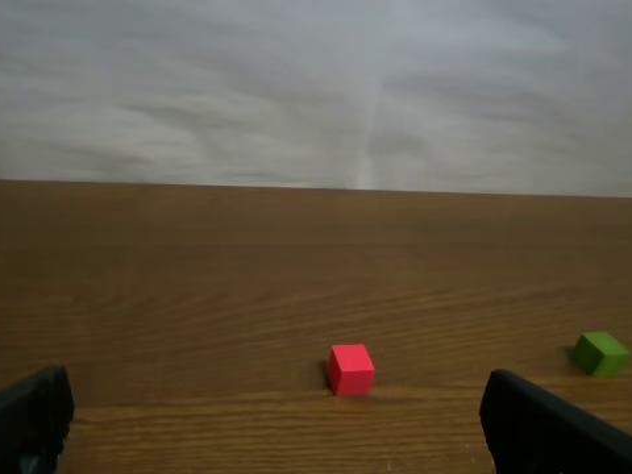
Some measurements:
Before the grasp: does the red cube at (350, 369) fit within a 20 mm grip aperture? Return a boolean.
False

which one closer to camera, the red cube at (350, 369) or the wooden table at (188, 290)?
The red cube.

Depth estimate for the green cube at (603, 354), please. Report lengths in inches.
~13.9 in.

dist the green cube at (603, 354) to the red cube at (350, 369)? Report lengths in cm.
~22.4 cm.

